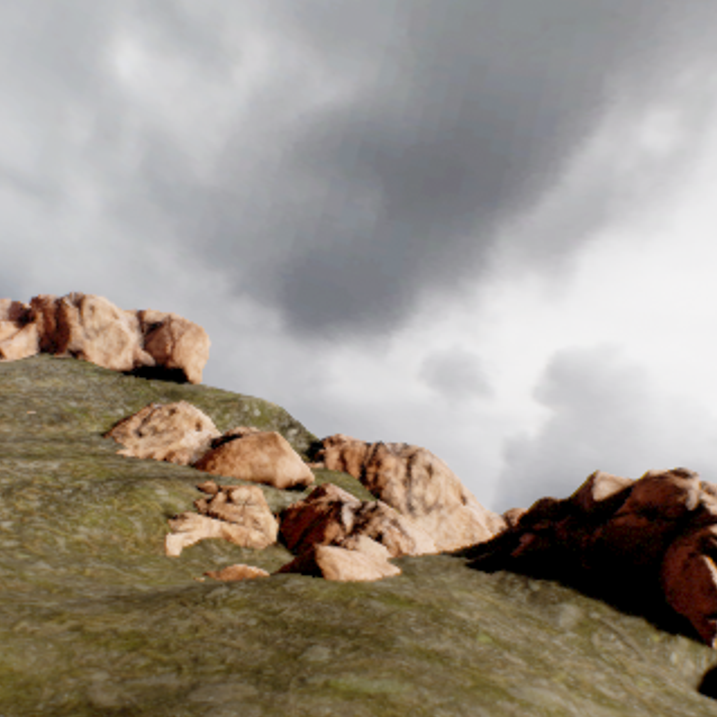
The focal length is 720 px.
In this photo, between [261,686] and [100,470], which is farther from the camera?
[100,470]

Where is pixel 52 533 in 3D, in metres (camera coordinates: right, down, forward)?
(-15.29, 8.94, 33.75)

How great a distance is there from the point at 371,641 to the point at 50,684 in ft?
23.4

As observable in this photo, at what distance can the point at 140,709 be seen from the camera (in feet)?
38.5

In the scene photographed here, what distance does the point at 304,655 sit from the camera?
605 inches

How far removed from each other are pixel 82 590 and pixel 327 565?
29.7 ft

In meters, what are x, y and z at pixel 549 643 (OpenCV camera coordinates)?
(5.04, 7.83, 19.01)

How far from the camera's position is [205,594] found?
65.7ft

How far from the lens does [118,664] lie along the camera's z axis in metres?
14.8

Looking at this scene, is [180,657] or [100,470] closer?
[180,657]

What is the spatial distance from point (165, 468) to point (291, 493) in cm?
1032

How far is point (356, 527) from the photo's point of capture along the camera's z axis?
45.5 meters

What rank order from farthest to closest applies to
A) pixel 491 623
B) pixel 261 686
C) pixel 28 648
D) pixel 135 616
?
pixel 491 623 → pixel 135 616 → pixel 28 648 → pixel 261 686

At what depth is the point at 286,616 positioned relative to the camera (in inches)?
716

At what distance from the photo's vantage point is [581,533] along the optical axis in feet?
86.6

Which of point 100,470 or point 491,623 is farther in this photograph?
point 100,470

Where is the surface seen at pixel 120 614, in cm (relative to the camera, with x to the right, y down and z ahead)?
(-650, 706, 1829)

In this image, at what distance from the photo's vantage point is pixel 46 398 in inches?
2953

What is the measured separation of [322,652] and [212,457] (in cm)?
4375

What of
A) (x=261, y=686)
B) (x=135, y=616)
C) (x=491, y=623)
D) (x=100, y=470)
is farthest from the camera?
(x=100, y=470)

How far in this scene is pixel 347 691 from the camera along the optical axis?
12.9 metres

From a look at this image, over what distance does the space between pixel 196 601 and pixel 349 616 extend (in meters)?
4.47

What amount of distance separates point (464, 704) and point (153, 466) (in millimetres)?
45118
